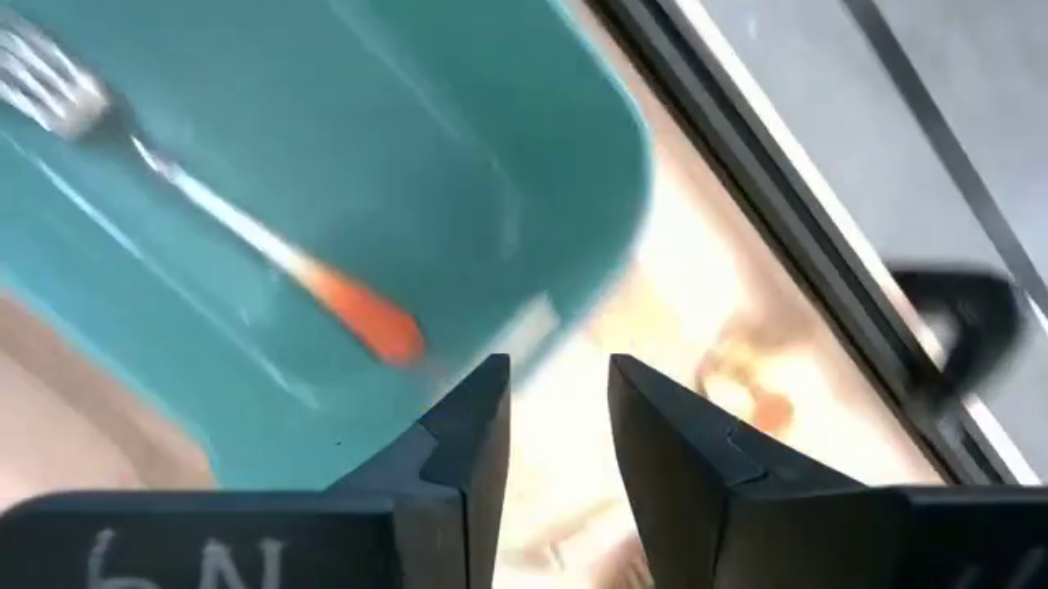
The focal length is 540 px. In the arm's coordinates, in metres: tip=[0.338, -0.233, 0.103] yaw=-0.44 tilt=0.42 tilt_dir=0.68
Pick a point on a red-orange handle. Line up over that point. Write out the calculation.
Red-orange handle: pixel (364, 311)
Spot straight below the gripper: (517, 355)
Offset right in the image ≈ -0.050 m
Offset up in the image ≈ 0.013 m
Image right, in the arm's axes = (cos(yaw), sin(yaw)) = (cos(-0.44), sin(-0.44)) = (0.905, -0.426)
Image up, in the arm's axes = (-sin(yaw), cos(yaw)) = (0.426, 0.905)
Move = offset right · image right + offset up · image up = -0.050 · (0.905, -0.426) + 0.013 · (0.426, 0.905) = (-0.040, 0.033) m
New position = tip + move = (0.338, -0.233) + (-0.040, 0.033) = (0.298, -0.200) m
Distance to move = √((-0.040)² + 0.033²) = 0.052 m
Lined up to begin with (within 0.02 m)? 0.052 ≥ 0.02, so no
